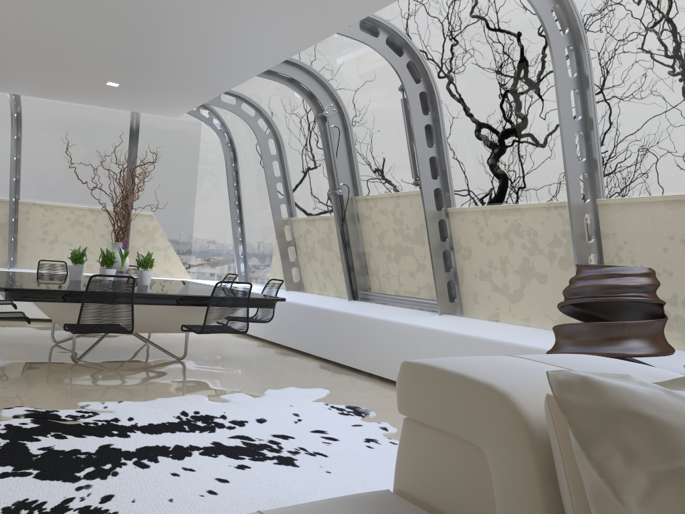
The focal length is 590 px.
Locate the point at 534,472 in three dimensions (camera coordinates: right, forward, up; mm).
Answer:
(438, 1351, -491)

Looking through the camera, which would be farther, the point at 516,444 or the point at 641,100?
the point at 641,100

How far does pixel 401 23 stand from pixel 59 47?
10.2 feet

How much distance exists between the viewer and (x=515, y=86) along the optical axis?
4.74 meters

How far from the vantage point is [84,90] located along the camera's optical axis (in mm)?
6764

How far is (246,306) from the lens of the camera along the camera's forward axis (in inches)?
206

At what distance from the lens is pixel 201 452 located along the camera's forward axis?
10.9ft

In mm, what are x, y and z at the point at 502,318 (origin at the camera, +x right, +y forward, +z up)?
(1433, 5305, -553)

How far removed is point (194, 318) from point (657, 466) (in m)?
5.14

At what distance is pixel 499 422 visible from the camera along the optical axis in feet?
4.72

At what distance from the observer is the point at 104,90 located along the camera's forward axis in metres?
6.73

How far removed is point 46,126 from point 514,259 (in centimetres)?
687

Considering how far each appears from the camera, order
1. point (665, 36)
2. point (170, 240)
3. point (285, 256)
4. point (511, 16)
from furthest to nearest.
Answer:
point (170, 240) → point (285, 256) → point (511, 16) → point (665, 36)

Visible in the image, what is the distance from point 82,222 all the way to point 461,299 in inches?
237

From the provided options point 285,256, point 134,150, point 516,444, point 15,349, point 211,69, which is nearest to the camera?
point 516,444

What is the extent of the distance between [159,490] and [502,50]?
3952mm

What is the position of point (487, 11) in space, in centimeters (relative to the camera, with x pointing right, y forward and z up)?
(111, 452, 187)

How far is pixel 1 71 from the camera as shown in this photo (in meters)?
6.29

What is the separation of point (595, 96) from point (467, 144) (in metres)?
1.28

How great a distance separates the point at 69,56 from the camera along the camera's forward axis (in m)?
5.62

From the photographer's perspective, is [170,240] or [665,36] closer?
[665,36]

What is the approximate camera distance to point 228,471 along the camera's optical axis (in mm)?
3057

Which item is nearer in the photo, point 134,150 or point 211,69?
point 211,69
